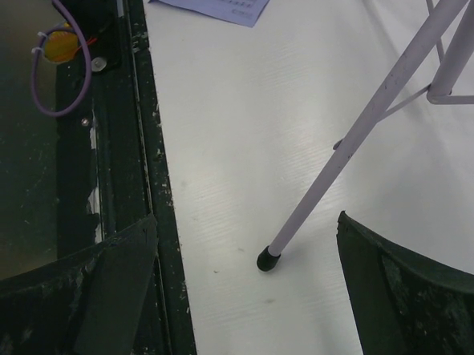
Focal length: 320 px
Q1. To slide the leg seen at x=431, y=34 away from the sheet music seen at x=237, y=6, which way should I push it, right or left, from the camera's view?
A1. right

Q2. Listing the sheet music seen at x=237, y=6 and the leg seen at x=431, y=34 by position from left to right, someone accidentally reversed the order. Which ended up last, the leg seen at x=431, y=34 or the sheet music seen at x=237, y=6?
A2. the sheet music

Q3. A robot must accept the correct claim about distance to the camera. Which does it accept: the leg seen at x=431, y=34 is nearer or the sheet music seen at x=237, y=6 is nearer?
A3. the leg is nearer

